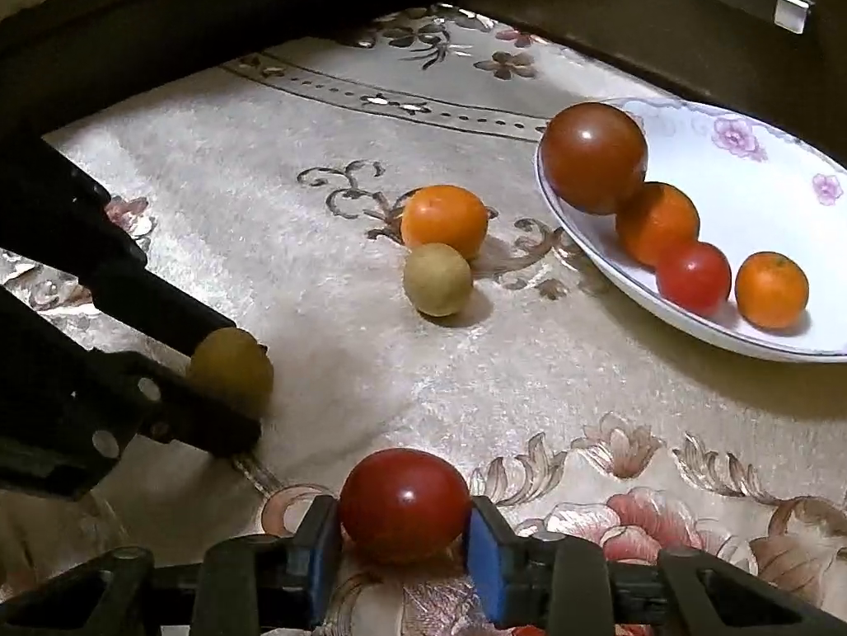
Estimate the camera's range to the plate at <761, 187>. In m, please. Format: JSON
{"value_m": 0.265}
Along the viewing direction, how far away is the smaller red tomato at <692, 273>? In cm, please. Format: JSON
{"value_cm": 19.3}
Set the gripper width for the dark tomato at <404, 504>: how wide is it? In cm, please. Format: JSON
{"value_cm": 2.9}
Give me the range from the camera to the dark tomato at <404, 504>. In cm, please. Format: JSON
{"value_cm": 13.0}
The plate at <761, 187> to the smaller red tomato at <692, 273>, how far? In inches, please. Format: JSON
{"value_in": 4.9}
